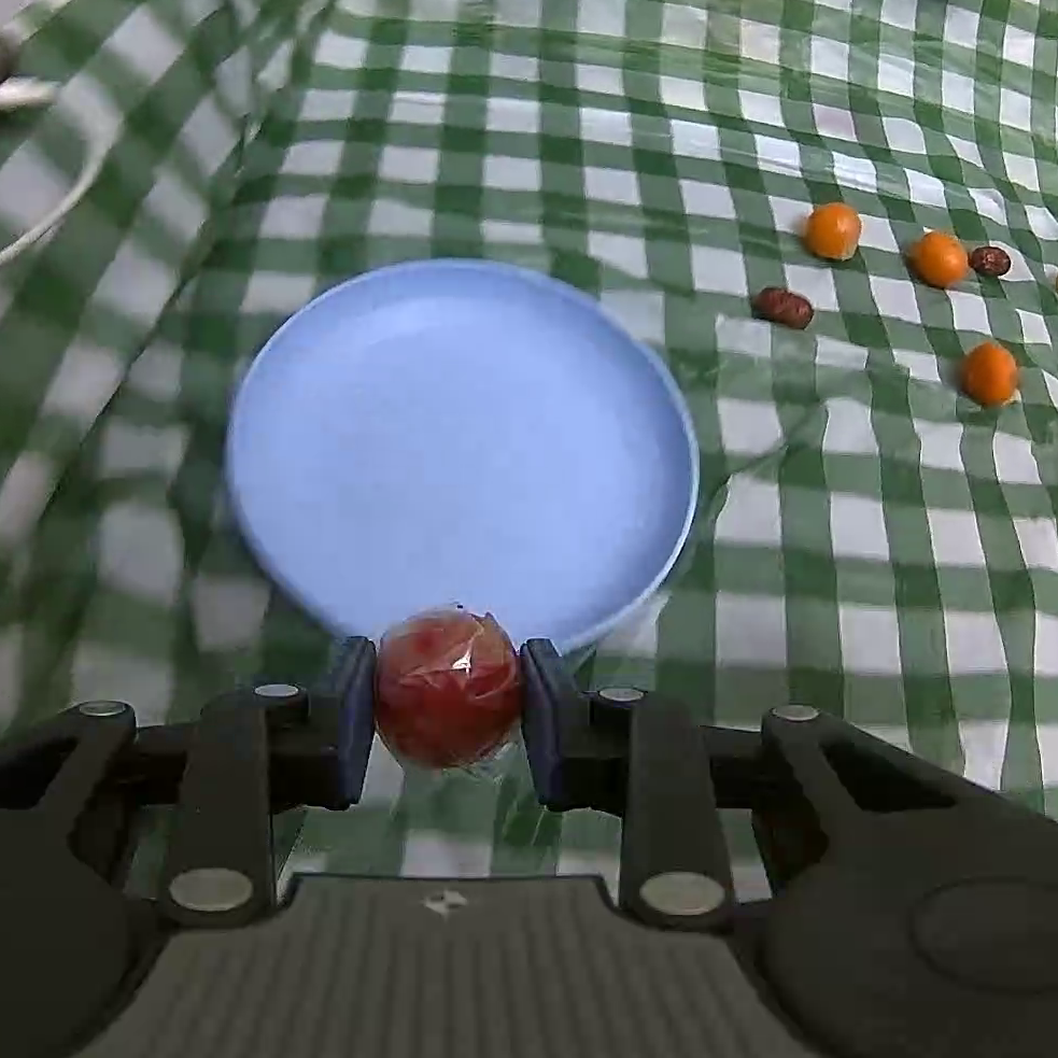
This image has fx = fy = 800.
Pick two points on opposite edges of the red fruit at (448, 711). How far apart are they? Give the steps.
Real span ≈ 2.9 cm
Edges: (448, 608), (448, 769)
Apparent span = 769 − 608 = 161 px
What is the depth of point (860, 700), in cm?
30.6
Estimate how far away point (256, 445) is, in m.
0.329
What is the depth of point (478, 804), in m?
0.277
